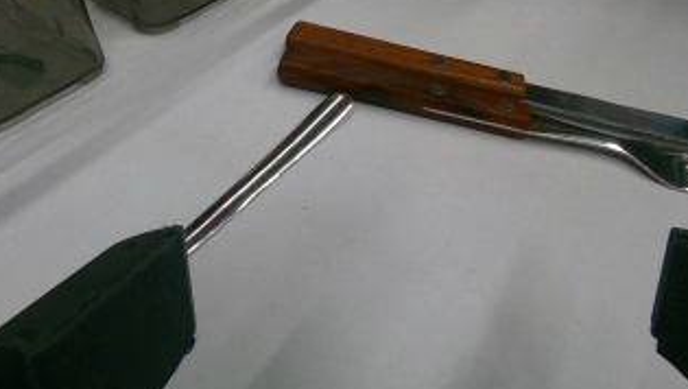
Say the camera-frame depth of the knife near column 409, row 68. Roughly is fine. 0.18 metres
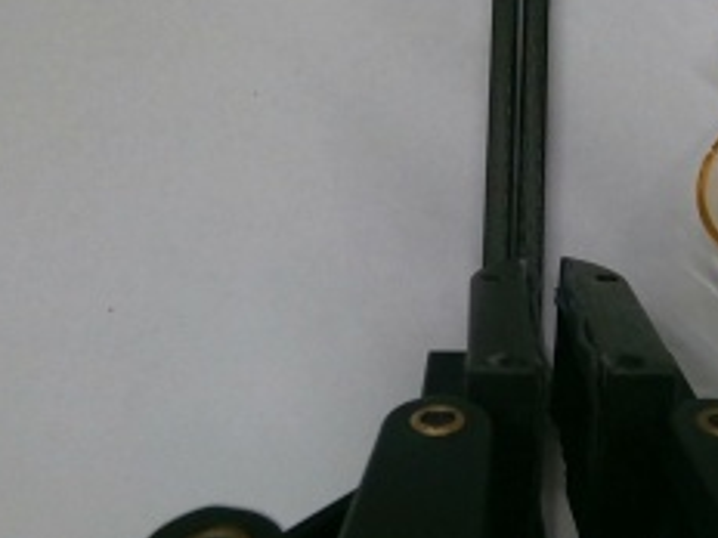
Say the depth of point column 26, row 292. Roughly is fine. 0.14 metres
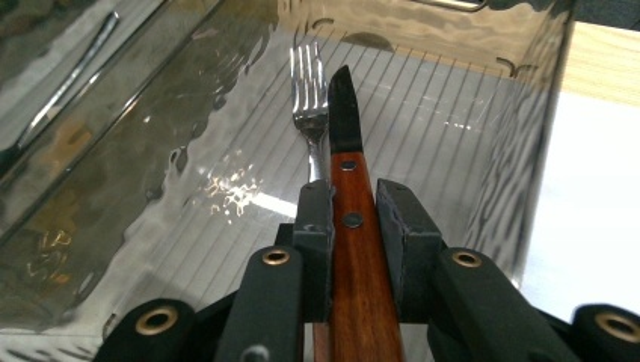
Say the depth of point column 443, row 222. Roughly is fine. 0.17 metres
